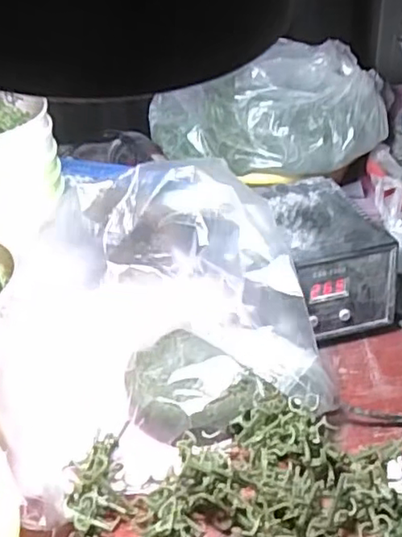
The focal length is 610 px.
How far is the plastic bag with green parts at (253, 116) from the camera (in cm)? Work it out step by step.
Opposite edges: (148, 110), (386, 110)
True size ≈ 23.4 cm
Size in pixels = 386 − 148 = 238 px
Depth = focal length × true size / size in pixels = 610 × 23.4 / 238 = 60.0 cm
